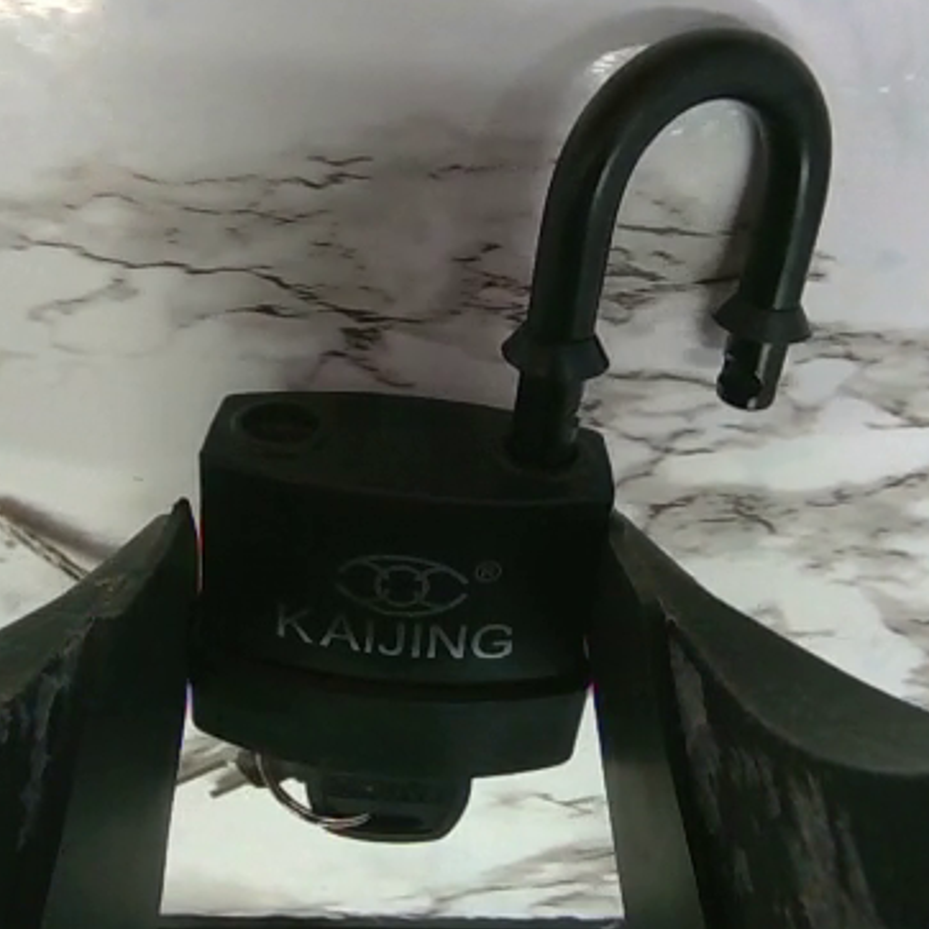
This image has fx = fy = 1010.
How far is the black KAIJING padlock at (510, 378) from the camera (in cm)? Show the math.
True size ≈ 10.8 cm
Edge pixels: (287, 769), (709, 32)
Size in the image = √((709 - 287)² + (769 - 32)²) = 849 px
Distance = focal length × true size / size in the image = 1010 × 10.8 / 849 = 12.8 cm
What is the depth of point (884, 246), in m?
0.142
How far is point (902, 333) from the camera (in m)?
0.153
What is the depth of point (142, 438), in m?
0.156
